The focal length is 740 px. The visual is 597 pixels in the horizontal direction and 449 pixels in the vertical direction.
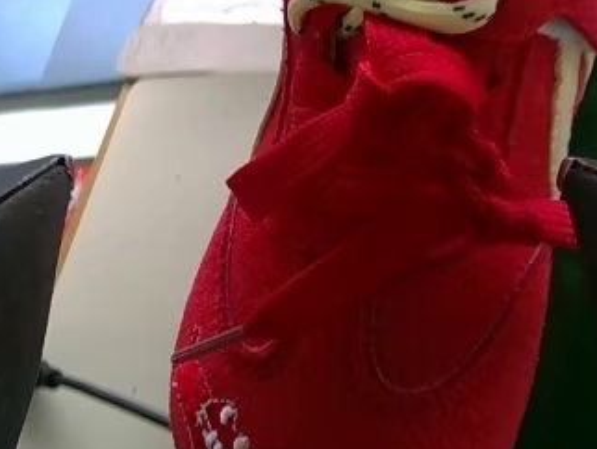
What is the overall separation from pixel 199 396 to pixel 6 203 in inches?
2.63

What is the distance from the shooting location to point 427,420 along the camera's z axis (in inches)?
4.88

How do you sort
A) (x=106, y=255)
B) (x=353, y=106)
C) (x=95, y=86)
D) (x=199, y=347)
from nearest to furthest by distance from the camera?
(x=353, y=106)
(x=199, y=347)
(x=106, y=255)
(x=95, y=86)

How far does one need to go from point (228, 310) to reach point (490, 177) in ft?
0.173

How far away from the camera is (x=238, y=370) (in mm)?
130

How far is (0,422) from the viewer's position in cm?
7.8

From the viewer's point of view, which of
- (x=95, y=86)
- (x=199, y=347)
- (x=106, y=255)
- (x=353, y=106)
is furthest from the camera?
(x=95, y=86)

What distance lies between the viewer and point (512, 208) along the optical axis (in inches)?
4.44

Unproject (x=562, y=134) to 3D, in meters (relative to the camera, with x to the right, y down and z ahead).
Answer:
(0.045, -0.015, 0.126)

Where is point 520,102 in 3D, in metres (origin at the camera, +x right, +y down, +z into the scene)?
(0.035, -0.019, 0.117)

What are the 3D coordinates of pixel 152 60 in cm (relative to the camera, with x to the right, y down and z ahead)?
(-6.6, -7.4, 32.4)

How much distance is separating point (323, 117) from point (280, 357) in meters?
0.042

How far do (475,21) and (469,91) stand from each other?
0.040 ft

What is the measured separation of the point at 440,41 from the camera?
11.2 centimetres

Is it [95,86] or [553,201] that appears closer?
[553,201]

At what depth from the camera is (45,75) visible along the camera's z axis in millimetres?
467

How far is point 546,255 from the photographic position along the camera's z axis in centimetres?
12.2

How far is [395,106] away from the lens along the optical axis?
0.103 metres

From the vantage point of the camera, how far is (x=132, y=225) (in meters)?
0.282

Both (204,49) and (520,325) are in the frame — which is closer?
(520,325)

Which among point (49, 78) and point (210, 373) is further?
point (49, 78)

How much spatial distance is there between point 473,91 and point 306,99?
3.1 cm

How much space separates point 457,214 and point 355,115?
2.2 cm
